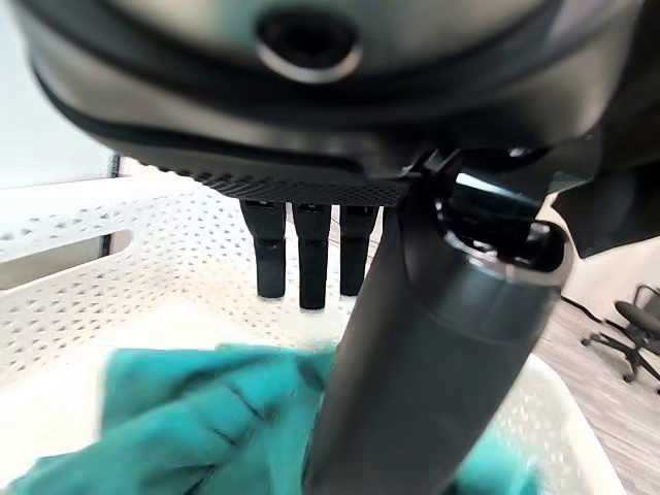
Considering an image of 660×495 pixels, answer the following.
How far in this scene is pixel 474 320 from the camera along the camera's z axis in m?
0.08

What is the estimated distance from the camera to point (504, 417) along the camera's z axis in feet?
0.88

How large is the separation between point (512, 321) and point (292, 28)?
0.08 m

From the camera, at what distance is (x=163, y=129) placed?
7.1 cm

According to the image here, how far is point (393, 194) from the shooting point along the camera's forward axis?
0.08 metres

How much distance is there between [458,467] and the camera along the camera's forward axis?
0.362 ft

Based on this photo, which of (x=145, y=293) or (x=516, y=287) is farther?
(x=145, y=293)

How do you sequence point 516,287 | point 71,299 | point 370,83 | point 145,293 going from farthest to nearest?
point 145,293 → point 71,299 → point 516,287 → point 370,83

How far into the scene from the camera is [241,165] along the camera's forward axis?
0.07 m

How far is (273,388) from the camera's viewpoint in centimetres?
13.5

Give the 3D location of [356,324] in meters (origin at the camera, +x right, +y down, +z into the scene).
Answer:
(0.004, 0.022, 0.107)

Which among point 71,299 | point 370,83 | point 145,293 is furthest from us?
point 145,293

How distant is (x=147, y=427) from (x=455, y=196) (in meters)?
0.13

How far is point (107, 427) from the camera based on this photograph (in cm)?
11.7

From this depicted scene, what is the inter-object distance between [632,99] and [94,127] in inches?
4.96

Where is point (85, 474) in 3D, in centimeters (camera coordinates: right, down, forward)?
(-9.4, 7.8, 11.2)

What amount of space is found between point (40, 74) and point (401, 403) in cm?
12.0

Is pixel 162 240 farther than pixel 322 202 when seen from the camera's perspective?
Yes

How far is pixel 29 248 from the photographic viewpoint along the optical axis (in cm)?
17.7

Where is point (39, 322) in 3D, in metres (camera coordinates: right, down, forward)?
(-0.208, 0.043, 0.211)

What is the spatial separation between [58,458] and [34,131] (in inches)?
7.27

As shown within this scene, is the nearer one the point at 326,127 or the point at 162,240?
the point at 326,127

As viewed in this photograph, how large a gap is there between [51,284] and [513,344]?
0.883ft
